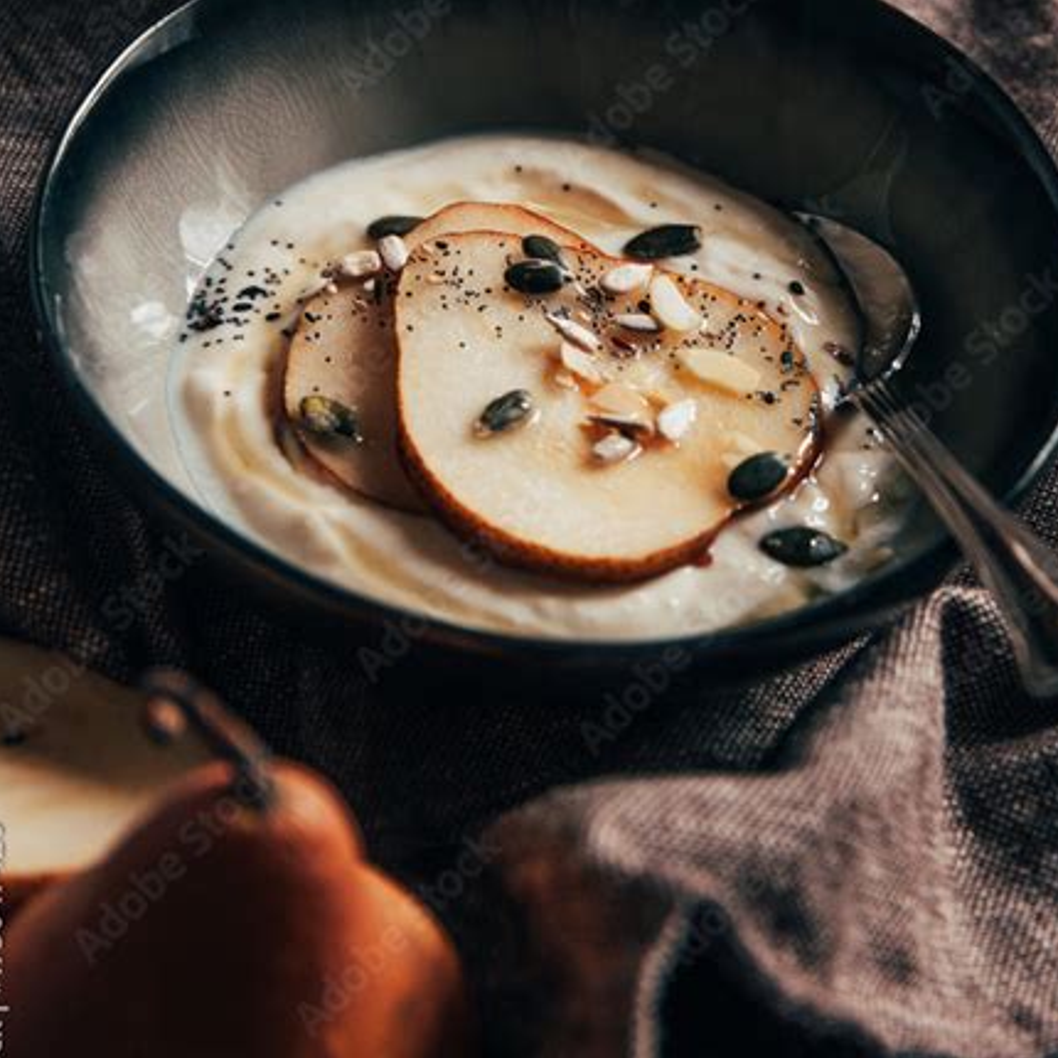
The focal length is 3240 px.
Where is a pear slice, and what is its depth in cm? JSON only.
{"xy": [576, 414], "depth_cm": 54.3}
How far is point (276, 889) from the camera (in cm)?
45.2
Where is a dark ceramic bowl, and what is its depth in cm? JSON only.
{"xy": [618, 84], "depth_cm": 63.2}
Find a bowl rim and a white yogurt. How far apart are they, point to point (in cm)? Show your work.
Bowl rim: at (596, 650), depth: about 48.8 cm
White yogurt: at (426, 544), depth: about 52.8 cm
Gap in the image plane: about 3.0 cm
Depth gap = 52.8 - 48.8 = 4.0 cm
Distance = sqrt(gap in the image plane^2 + depth gap^2) = sqrt(3.0^2 + 4.0^2) = 5.0 cm
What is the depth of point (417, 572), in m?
0.52
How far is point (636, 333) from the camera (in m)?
0.56
